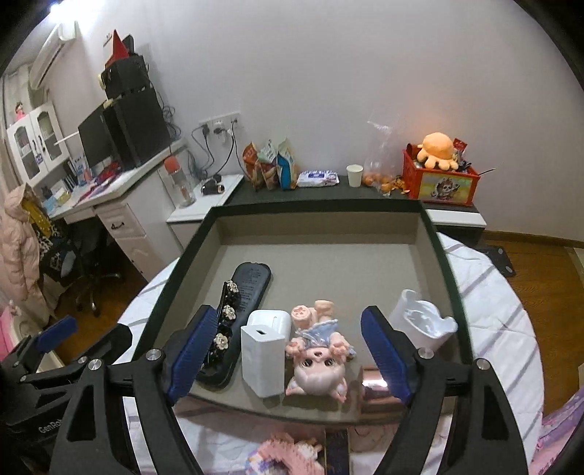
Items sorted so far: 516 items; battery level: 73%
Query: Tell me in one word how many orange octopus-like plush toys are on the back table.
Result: One
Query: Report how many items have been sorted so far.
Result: So far, 516 items have been sorted.
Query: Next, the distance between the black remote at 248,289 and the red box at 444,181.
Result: 35.2in.
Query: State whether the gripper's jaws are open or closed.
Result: The gripper's jaws are open.
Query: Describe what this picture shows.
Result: A black gripper with blue pads reaches toward a dark-rimmed bin holding a doll, a flower-patterned case and white containers, in a room with a desk, cabinets and a back table of toys and packets.
